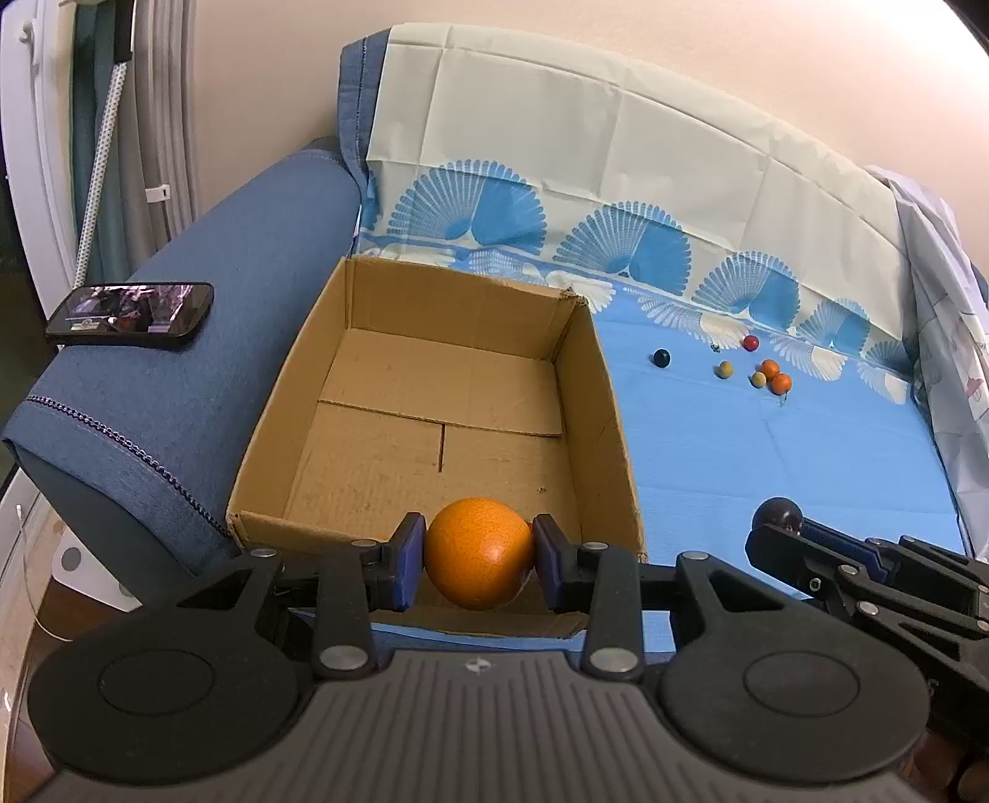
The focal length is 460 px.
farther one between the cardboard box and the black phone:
the cardboard box
